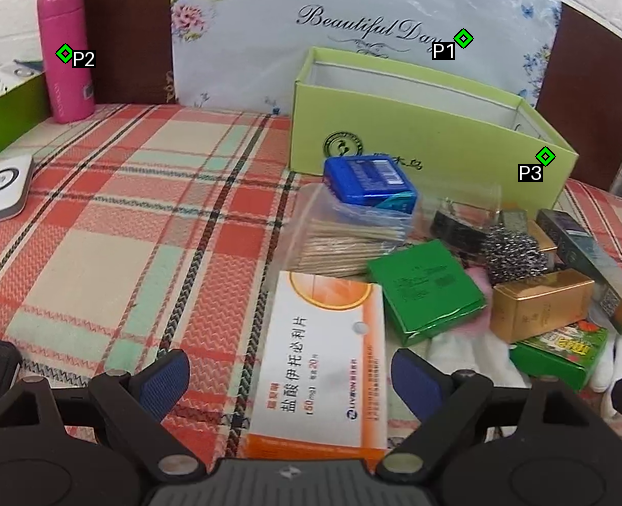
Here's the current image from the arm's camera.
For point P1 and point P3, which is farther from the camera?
Point P1 is the farther one.
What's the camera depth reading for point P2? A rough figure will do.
Approximately 35 centimetres.
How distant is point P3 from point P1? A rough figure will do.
~19 centimetres
